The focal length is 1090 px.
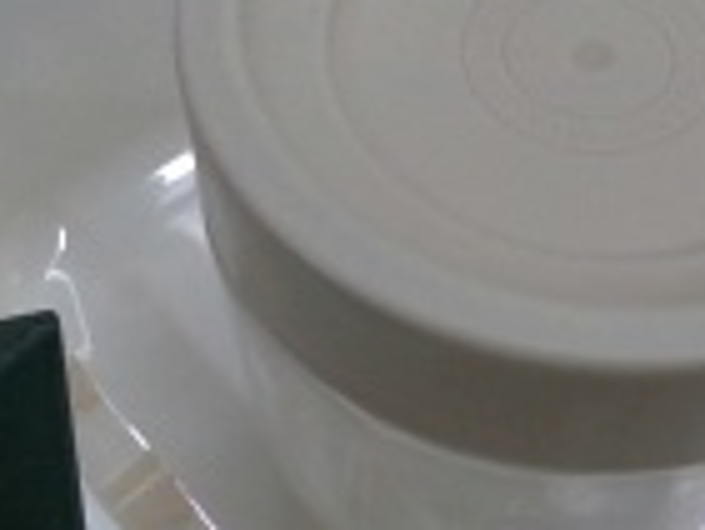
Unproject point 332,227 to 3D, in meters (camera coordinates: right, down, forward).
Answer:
(-0.001, -0.003, 0.089)

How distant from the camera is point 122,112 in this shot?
19.7 centimetres

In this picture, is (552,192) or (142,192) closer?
(552,192)

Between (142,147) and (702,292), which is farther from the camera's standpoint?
(142,147)

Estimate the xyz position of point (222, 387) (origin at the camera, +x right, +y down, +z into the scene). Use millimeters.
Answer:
(-20, 20, 179)

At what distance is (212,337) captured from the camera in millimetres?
185

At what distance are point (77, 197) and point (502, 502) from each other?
0.110 metres

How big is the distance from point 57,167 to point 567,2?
110 millimetres

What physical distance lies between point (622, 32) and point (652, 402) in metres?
0.042

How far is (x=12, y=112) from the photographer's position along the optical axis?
7.08 inches

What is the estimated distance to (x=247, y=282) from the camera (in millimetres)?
101

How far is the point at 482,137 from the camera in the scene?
10.1cm

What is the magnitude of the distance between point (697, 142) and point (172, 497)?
102 millimetres

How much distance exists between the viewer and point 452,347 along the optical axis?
8.4 centimetres

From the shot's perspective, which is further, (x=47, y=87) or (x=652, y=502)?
(x=47, y=87)

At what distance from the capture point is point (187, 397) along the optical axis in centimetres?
17.9

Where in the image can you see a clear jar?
(597, 222)

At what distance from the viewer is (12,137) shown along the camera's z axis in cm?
18.3
